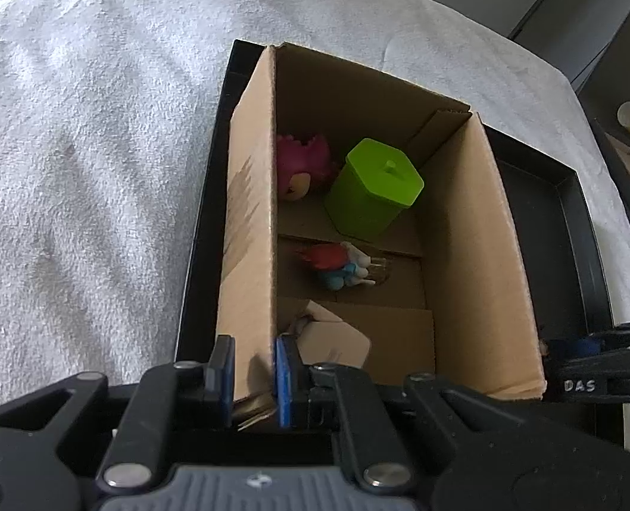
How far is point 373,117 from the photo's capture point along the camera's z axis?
0.296 meters

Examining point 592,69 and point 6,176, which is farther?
point 592,69

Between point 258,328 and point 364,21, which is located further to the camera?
point 364,21

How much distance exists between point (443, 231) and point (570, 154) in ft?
1.340

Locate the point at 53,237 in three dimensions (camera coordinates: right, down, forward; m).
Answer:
(-0.160, -0.010, 0.239)

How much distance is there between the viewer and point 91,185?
0.867 feet

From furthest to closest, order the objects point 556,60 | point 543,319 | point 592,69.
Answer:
point 556,60 → point 592,69 → point 543,319

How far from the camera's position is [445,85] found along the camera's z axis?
0.515 m

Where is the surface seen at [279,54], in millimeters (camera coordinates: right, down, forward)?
(-19, -119, 243)

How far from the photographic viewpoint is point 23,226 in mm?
233

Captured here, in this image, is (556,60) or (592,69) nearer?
(592,69)

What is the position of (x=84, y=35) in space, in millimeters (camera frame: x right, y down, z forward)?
(-206, -203, 331)

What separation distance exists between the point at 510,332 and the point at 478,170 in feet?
0.361

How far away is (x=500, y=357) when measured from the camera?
24.1cm

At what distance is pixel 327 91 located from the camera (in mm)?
273

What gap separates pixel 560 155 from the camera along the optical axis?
558 millimetres

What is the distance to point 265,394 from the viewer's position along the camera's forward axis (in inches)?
5.80

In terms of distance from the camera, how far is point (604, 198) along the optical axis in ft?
1.810

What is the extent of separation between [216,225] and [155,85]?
0.517 ft

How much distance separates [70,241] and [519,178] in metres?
0.447

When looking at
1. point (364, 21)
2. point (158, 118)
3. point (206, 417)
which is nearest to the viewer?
point (206, 417)

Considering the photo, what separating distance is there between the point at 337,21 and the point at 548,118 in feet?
1.170

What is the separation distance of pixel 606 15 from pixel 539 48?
37.5cm
